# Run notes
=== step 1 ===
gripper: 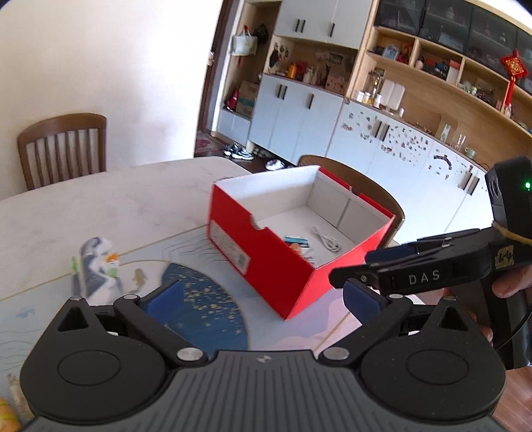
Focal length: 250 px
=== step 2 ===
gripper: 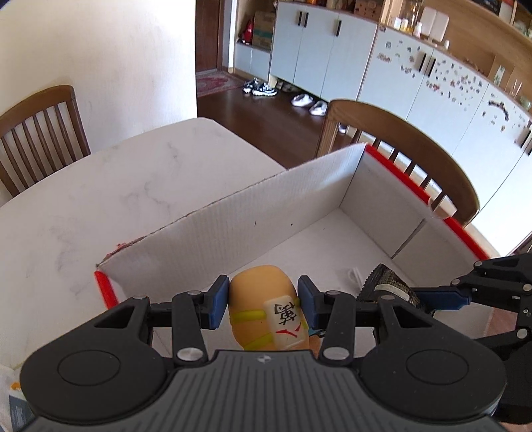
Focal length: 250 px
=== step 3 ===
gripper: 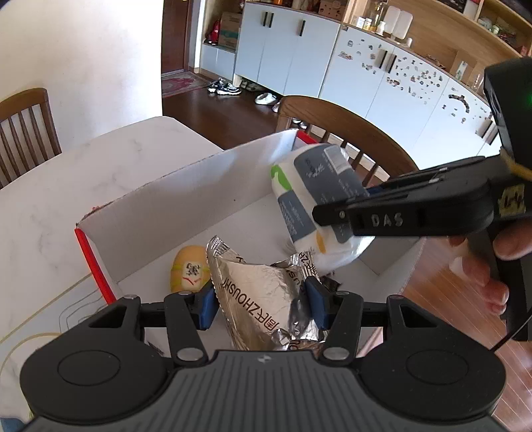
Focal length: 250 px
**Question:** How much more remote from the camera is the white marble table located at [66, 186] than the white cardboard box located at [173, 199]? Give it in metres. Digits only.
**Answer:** 0.08

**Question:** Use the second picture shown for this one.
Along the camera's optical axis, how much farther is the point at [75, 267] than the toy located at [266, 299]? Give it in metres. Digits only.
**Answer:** 0.11

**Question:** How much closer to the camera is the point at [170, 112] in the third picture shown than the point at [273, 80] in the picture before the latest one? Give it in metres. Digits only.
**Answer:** 0.34

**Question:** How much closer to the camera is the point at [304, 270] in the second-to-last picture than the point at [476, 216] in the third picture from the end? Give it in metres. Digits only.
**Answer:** 1.07

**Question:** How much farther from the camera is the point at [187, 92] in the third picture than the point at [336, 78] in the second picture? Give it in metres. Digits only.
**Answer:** 0.49

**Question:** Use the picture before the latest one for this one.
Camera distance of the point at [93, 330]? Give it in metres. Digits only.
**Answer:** 0.06

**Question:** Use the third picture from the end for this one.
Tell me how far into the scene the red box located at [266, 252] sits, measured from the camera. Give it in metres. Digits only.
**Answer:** 0.32

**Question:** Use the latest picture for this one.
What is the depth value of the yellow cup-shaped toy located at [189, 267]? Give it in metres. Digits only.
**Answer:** 0.22

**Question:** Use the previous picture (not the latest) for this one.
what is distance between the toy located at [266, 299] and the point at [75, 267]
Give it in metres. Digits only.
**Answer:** 0.25

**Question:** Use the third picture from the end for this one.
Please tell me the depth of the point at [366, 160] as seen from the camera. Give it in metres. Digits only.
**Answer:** 1.87

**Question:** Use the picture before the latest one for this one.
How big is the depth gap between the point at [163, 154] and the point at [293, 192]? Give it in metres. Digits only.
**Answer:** 0.14

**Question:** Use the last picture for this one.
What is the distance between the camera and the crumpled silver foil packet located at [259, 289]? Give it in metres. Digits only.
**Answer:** 0.12

